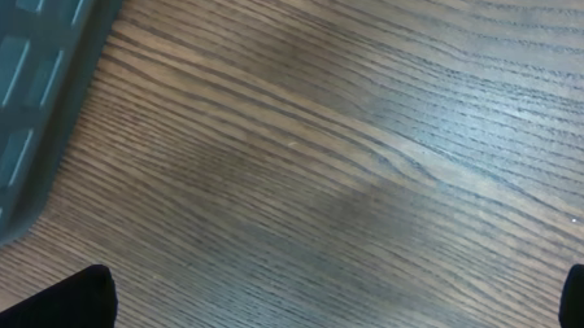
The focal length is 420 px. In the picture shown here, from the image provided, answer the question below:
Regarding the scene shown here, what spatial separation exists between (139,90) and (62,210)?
0.078 m

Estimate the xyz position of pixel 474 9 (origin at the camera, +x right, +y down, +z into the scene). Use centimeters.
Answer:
(9.1, -7.7, 19.8)

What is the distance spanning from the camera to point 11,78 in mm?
159

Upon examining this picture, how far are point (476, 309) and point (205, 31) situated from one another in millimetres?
199

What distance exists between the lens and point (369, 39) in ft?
0.682

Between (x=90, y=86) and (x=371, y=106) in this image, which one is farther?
(x=90, y=86)

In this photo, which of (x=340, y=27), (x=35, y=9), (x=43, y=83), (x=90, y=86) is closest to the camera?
(x=35, y=9)

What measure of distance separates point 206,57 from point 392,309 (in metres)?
0.161

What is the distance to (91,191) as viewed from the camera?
23.7cm

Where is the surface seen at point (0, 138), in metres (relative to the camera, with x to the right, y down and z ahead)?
(-0.109, -0.010, 0.168)

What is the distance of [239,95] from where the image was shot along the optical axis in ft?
0.723

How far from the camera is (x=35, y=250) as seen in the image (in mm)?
245

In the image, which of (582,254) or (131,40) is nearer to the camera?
(582,254)

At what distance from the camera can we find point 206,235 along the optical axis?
0.228 meters

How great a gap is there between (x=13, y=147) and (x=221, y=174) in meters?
0.089

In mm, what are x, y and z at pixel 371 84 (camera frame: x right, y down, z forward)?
(41, -40, 209)

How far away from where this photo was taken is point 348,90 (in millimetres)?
211

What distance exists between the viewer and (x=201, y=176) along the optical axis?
0.227m

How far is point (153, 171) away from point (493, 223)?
0.178 metres

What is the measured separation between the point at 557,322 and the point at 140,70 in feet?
0.701

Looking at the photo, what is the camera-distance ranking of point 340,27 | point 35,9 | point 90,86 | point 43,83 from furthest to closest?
point 90,86, point 340,27, point 43,83, point 35,9

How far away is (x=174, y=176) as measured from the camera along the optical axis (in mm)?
229
